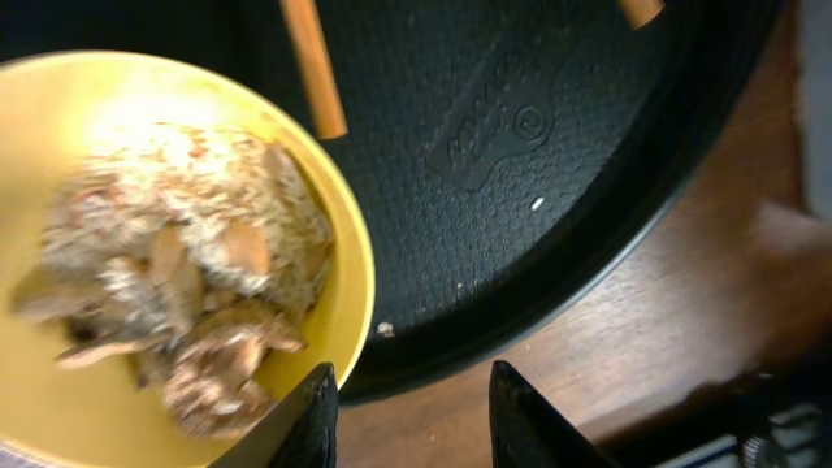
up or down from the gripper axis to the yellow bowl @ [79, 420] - Down
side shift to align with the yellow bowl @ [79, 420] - Left 104 millimetres
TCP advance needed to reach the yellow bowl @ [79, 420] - 20 millimetres
